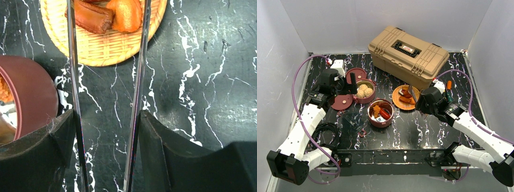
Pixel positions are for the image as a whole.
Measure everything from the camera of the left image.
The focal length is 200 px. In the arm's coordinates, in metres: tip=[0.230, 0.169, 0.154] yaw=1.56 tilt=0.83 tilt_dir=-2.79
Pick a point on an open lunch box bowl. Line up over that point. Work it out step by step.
Open lunch box bowl: pixel (35, 93)
Going straight down, the gripper lands at: (146, 92)
Gap right in the image ≈ -0.131 m
Gap up in the image ≈ 0.002 m
Image right, in the arm's axes = (cos(yaw), sin(yaw)) = (cos(1.56), sin(1.56)) = (0.011, 1.000)
Image up, in the arm's axes = (-sin(yaw), cos(yaw)) = (-1.000, 0.011)
Move = gap right × image right + gap up × image up = -0.131 × (0.011, 1.000) + 0.002 × (-1.000, 0.011) = (-0.003, -0.131) m
Goal = tip + move = (0.230, 0.169) + (-0.003, -0.131) = (0.227, 0.038) m
Length of the move = √((-0.003)² + (-0.131)²) = 0.131 m
Lined up already (within 0.02 m)? 0.131 ≥ 0.02, so no
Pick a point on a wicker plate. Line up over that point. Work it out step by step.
Wicker plate: pixel (105, 51)
Going straight down, the gripper lands at: (146, 92)
Gap right in the image ≈ -0.053 m
Gap up in the image ≈ 0.056 m
Image right, in the arm's axes = (cos(yaw), sin(yaw)) = (cos(1.56), sin(1.56)) = (0.011, 1.000)
Image up, in the arm's axes = (-sin(yaw), cos(yaw)) = (-1.000, 0.011)
Move = gap right × image right + gap up × image up = -0.053 × (0.011, 1.000) + 0.056 × (-1.000, 0.011) = (-0.057, -0.052) m
Goal = tip + move = (0.230, 0.169) + (-0.057, -0.052) = (0.173, 0.117) m
Length of the move = √((-0.057)² + (-0.052)²) = 0.077 m
Lined up already (within 0.02 m)? 0.077 ≥ 0.02, so no
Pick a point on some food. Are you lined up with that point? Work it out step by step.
Food: pixel (127, 11)
Going straight down, the gripper lands at: (146, 92)
Gap right in the image ≈ -0.017 m
Gap up in the image ≈ 0.101 m
Image right, in the arm's axes = (cos(yaw), sin(yaw)) = (cos(1.56), sin(1.56)) = (0.011, 1.000)
Image up, in the arm's axes = (-sin(yaw), cos(yaw)) = (-1.000, 0.011)
Move = gap right × image right + gap up × image up = -0.017 × (0.011, 1.000) + 0.101 × (-1.000, 0.011) = (-0.101, -0.016) m
Goal = tip + move = (0.230, 0.169) + (-0.101, -0.016) = (0.129, 0.153) m
Length of the move = √((-0.101)² + (-0.016)²) = 0.102 m
Lined up (within 0.02 m)? 0.102 ≥ 0.02, so no
